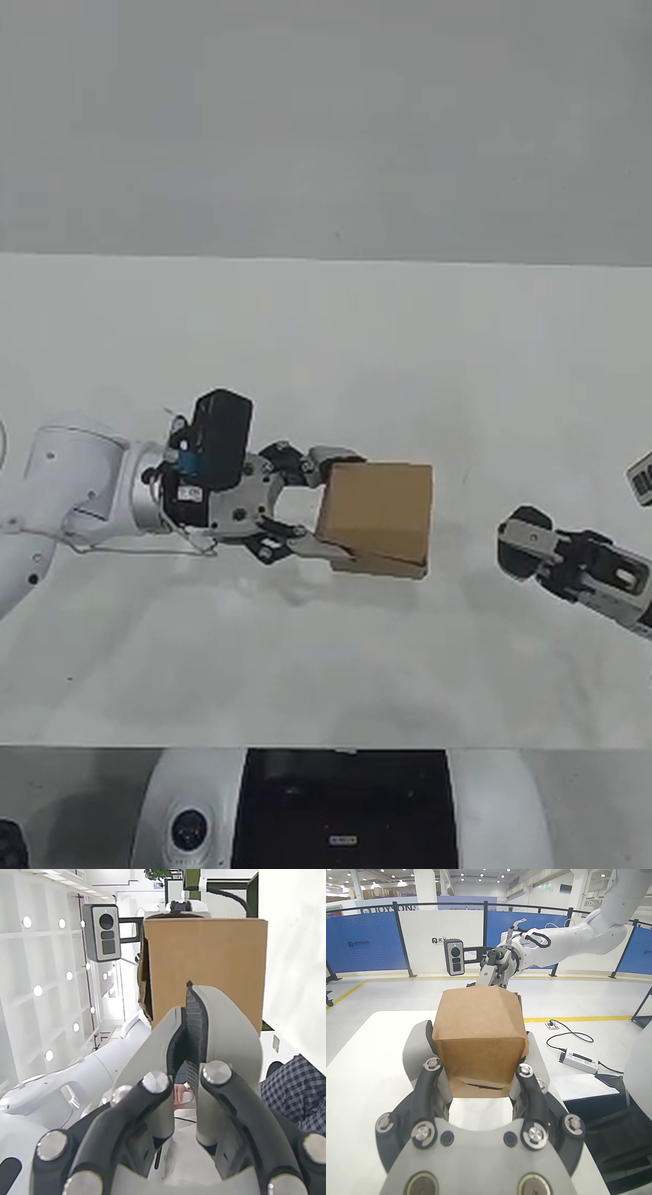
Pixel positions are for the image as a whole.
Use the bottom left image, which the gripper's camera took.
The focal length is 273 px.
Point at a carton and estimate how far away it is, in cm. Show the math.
Pixel: (205, 966)
Endpoints: (150, 972), (264, 976)
Size in the image = √((264 - 150)² + (976 - 972)²) = 114 px
Real size ≈ 7.6 cm
Depth = focal length · real size / size in the image = 273 · 7.6 / 114 = 18.2 cm
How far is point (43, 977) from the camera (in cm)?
578.4
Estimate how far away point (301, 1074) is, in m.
0.76
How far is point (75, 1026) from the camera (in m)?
6.74
